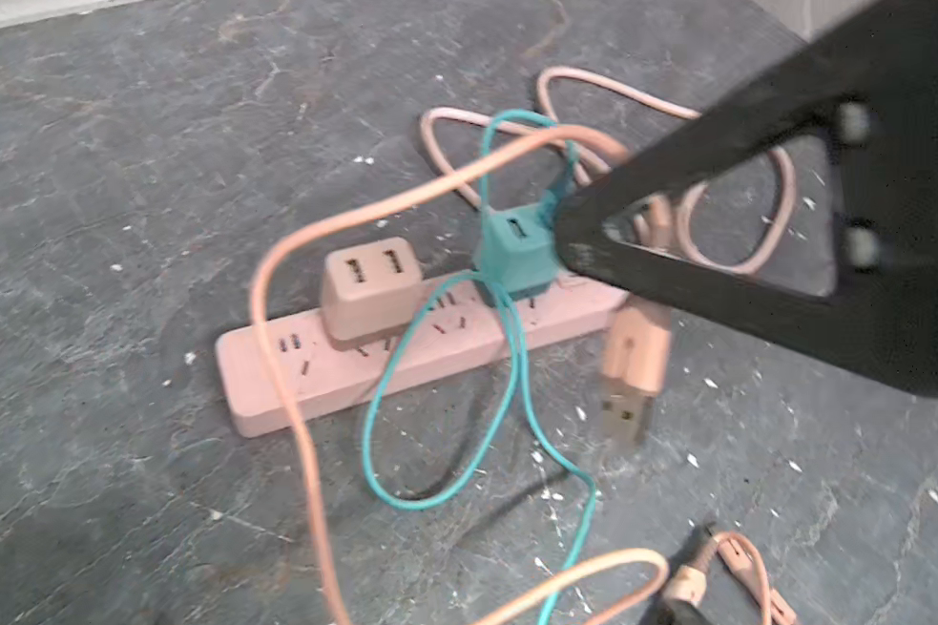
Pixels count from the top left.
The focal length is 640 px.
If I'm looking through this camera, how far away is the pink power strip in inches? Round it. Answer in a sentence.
The camera depth at the pink power strip is 13 in.
